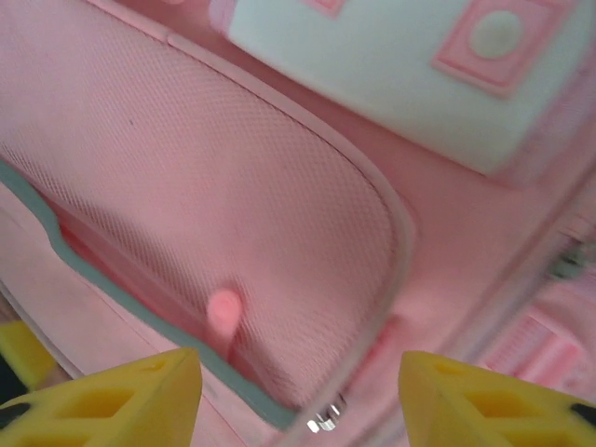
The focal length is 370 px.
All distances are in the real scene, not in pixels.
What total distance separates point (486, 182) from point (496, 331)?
5.2 centimetres

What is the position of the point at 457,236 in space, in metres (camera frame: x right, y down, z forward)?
(0.057, 0.003, 0.131)

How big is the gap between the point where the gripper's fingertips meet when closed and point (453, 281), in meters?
0.070

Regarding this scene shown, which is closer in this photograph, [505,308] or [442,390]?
[442,390]

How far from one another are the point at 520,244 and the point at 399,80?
0.227ft

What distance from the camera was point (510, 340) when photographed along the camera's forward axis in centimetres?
12.7

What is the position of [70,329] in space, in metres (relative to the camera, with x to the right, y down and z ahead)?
(-0.111, 0.050, 0.177)

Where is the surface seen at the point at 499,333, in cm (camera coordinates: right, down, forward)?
(7.1, 3.8, 12.8)

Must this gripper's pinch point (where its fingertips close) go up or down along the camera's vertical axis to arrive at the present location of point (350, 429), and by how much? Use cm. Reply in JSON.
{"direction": "down", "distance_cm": 5.1}

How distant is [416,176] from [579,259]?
59 millimetres

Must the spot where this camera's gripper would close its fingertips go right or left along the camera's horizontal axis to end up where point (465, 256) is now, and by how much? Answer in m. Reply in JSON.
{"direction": "right", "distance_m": 0.059}

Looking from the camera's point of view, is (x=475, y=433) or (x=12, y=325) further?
(x=12, y=325)

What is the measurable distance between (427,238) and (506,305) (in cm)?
3.5

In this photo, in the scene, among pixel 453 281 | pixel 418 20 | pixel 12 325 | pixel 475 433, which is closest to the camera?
pixel 475 433

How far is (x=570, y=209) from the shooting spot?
0.391ft

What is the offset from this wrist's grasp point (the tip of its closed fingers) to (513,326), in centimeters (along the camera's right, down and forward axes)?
(7.5, -0.1, 3.4)

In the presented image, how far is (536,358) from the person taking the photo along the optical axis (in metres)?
0.125

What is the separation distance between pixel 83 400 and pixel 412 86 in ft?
0.379

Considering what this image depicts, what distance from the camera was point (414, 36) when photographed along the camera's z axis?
0.358 feet

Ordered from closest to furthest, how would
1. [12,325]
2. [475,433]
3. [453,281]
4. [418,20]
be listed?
[475,433] < [418,20] < [453,281] < [12,325]

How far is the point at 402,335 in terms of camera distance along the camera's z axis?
14.2cm

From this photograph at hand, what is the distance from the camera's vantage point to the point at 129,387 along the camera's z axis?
70mm

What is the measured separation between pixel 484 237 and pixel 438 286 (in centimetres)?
2.4

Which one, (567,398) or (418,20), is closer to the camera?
(567,398)

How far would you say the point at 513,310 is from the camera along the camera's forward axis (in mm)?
127

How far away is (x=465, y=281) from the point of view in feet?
0.431

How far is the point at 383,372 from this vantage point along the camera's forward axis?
14.8cm
